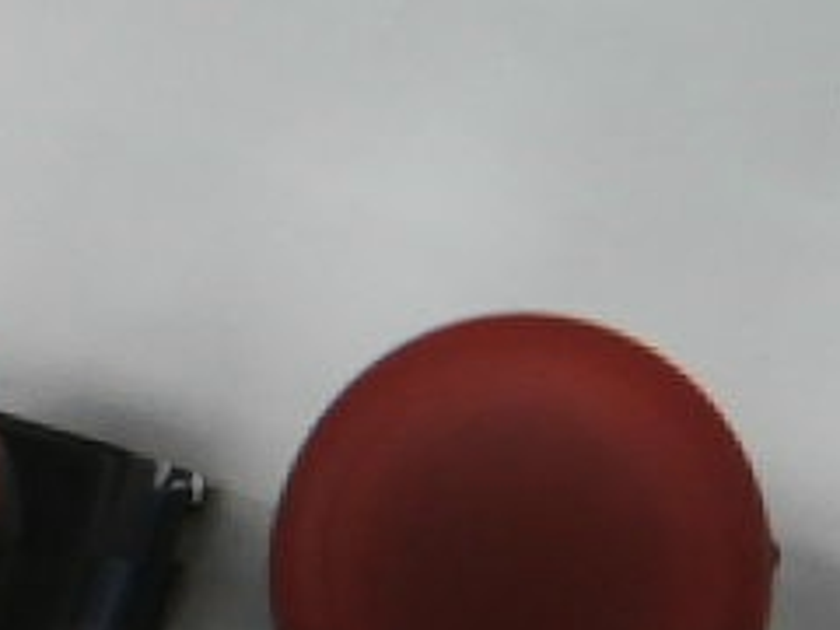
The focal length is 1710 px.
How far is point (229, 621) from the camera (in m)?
0.20
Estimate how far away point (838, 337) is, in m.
0.21
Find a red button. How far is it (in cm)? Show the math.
Position in the image: (523, 568)
Opposite edges: (271, 572), (775, 572)
Span in the image = 775 - 271 = 504 px
Real span ≈ 3.8 cm
Depth = focal length · real span / span in the image = 1710 · 3.8 / 504 = 12.9 cm
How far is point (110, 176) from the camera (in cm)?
21.5
